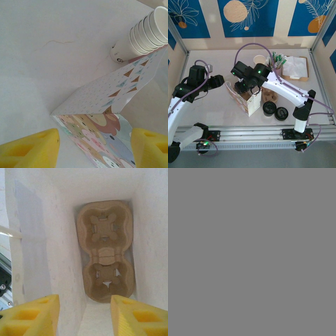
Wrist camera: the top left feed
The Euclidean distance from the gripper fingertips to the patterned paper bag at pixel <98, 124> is 52 millimeters.
